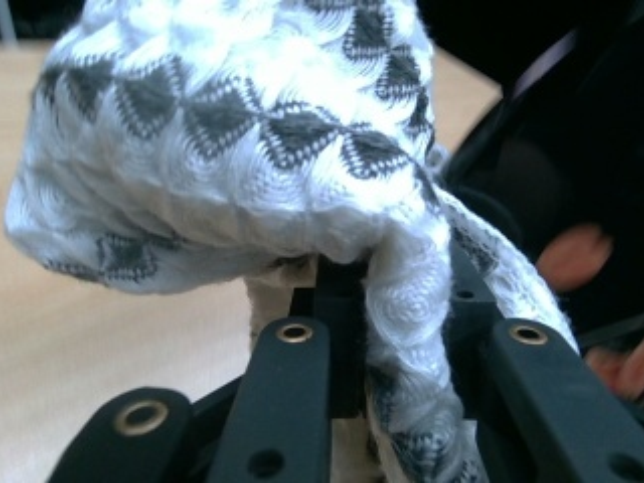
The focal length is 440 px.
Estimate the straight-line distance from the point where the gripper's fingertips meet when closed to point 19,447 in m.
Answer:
0.136

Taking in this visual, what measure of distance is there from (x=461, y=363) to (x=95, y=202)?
0.070 meters

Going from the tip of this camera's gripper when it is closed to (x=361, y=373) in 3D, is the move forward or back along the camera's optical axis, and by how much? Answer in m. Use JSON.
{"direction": "back", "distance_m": 0.032}

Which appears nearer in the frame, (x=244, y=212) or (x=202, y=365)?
(x=244, y=212)

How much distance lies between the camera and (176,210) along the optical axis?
0.070 meters

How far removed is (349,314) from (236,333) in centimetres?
13.2

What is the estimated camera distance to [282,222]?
0.221 feet

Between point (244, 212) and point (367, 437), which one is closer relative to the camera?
point (244, 212)

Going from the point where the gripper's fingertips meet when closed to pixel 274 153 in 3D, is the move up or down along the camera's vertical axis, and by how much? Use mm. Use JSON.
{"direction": "up", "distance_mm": 21}

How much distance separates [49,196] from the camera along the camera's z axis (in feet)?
0.250

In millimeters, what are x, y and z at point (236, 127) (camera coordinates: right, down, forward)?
(-12, -17, 65)

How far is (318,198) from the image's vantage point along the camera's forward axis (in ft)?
0.213

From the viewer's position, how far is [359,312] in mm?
79

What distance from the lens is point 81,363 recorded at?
17.4cm

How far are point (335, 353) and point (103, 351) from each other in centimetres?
13.8

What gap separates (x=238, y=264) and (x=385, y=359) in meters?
0.035

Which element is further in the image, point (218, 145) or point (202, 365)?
point (202, 365)

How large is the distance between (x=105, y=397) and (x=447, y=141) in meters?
0.331

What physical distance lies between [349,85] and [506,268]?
0.174ft

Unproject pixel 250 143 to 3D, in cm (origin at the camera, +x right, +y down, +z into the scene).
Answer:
(-1.0, -1.4, 6.5)

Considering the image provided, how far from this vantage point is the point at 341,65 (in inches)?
3.01

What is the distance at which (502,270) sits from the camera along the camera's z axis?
9.5 cm

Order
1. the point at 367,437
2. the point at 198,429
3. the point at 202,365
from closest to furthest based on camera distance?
the point at 198,429, the point at 367,437, the point at 202,365

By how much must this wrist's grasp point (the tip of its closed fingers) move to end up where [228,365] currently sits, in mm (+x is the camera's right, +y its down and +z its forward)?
(-54, 45, 74)

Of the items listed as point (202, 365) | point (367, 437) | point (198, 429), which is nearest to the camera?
point (198, 429)

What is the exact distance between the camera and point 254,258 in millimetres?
88

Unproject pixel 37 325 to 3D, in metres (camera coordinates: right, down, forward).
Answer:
(-0.115, 0.034, 0.181)
